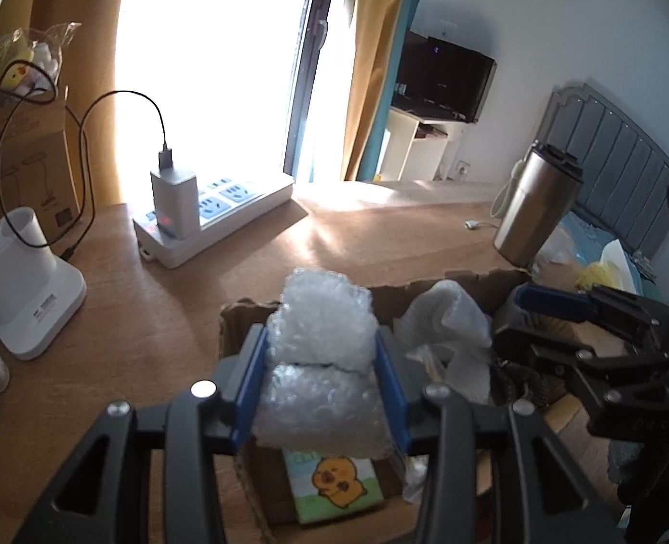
### Can you tell how far pixel (408, 83) is from the camera, in centimetres? Round it. Just the number.
146

### is the camera less than 20 centimeters away from pixel (210, 194)
Nope.

### Compute the depth of pixel (218, 201) in camera coordinates. Report lengths in centimetres. Round it. Just the number.
29

### i need the depth for pixel (491, 397)
Report lengths in centimetres. Round it. Just the number.
19

### Can you tell how far pixel (335, 159) is from the camera, in centimetres? Round it. Just the number.
95

